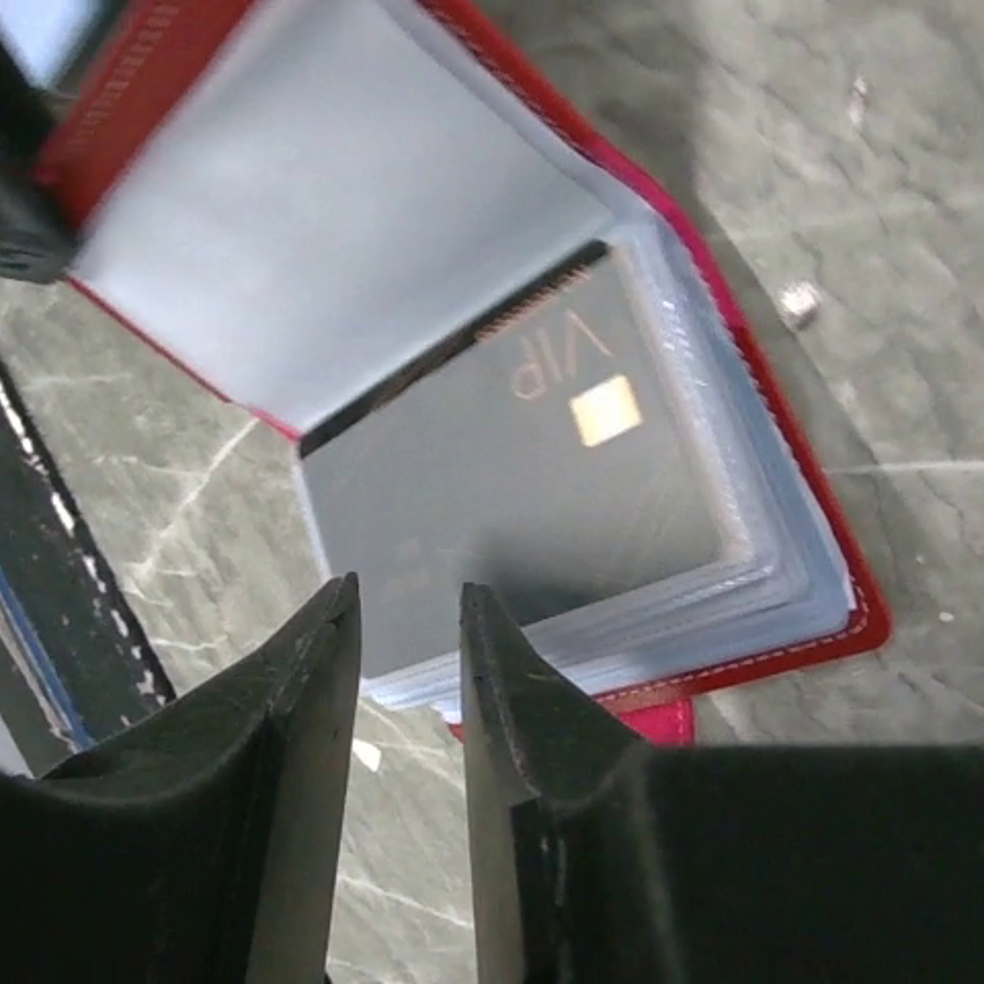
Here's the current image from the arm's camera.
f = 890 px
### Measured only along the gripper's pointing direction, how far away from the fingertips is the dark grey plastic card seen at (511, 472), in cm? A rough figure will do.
2 cm

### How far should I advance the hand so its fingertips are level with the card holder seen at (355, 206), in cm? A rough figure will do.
5 cm

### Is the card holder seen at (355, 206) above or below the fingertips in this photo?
above

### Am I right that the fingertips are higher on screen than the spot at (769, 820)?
yes

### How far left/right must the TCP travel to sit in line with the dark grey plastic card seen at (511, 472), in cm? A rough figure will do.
right 2 cm

